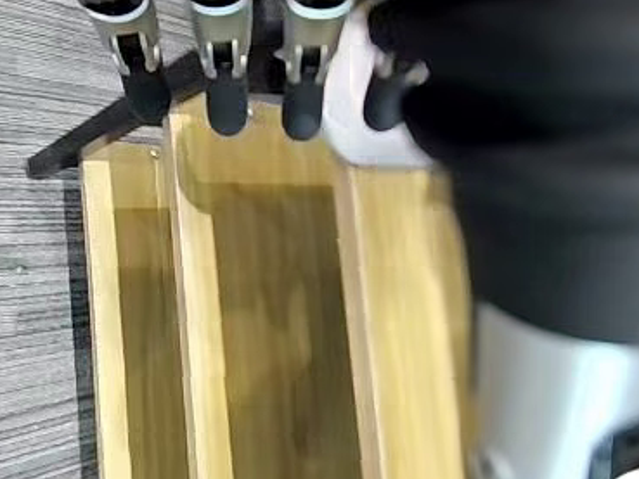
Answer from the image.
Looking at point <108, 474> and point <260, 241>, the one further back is point <108, 474>.
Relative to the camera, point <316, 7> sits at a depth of 124 millimeters.
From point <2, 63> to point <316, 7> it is 644 millimeters.
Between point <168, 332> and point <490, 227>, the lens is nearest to point <490, 227>.
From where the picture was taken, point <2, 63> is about 624 millimeters away.
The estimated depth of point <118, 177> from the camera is 601 millimeters.
